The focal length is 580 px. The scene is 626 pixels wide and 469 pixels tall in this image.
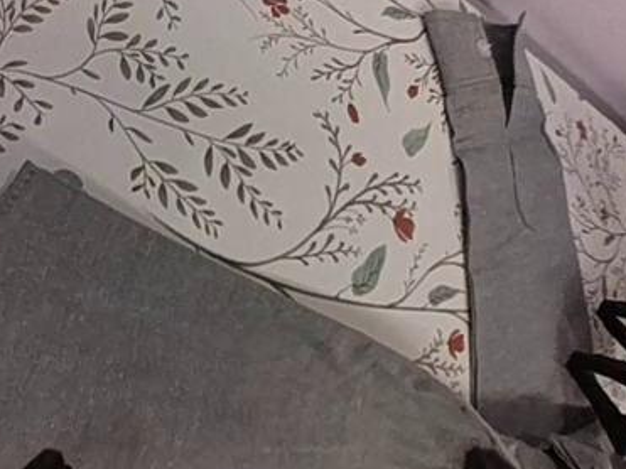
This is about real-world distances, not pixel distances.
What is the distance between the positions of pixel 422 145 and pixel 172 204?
0.503 feet

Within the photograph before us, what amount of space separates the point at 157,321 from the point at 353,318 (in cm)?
9.6

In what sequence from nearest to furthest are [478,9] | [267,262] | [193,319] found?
[193,319] < [267,262] < [478,9]

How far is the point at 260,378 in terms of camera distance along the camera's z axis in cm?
22.9

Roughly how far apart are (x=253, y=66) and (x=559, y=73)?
12.13 inches

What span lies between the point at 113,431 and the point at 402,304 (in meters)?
0.153

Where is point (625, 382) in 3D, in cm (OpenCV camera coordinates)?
(20.5, 9.9, 33.3)

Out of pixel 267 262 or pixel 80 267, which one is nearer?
pixel 80 267

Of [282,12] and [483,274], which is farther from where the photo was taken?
[483,274]

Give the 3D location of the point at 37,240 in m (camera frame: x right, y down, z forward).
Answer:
(-0.092, 0.003, 0.178)

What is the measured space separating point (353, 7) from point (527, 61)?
0.179 metres

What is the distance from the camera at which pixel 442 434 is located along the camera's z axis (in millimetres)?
287

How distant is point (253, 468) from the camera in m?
0.222

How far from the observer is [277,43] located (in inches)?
10.08

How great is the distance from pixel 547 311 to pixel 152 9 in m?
0.312

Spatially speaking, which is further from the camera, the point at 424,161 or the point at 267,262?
the point at 424,161

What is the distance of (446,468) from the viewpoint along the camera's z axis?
0.952ft

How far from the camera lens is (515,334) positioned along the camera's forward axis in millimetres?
346

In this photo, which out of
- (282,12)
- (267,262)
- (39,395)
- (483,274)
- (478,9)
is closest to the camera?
(39,395)

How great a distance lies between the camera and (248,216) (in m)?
0.235

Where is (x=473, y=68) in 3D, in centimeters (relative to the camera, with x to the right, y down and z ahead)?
(10.1, -10.1, 33.8)

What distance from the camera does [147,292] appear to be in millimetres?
204

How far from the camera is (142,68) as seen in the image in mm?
212
